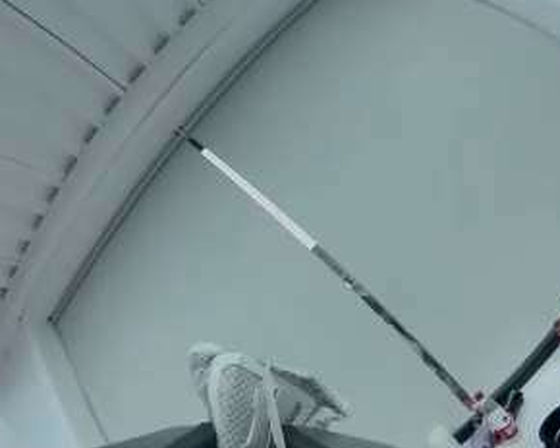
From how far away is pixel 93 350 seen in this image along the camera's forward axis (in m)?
1.572

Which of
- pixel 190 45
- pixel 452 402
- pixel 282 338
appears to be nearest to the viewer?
pixel 452 402

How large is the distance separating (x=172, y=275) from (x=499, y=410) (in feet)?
5.157

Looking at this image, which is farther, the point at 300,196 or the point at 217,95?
the point at 217,95

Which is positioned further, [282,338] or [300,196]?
[300,196]

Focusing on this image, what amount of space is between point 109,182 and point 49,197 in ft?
1.647

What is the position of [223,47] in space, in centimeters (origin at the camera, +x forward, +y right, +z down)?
(174.5, -33.1, -112.4)

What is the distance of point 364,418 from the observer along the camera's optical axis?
3.211ft

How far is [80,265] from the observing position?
5.924 ft

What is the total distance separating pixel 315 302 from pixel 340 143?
0.759m

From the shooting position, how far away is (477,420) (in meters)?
0.846

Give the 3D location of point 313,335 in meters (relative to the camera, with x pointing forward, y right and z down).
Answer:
(1.164, 0.149, 0.461)

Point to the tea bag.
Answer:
(252, 412)

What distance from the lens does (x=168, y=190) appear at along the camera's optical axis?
1.727 metres

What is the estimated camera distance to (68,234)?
1.672 m

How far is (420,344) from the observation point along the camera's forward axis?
1.015 meters

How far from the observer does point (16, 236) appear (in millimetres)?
1622

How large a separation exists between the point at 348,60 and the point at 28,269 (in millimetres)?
2468
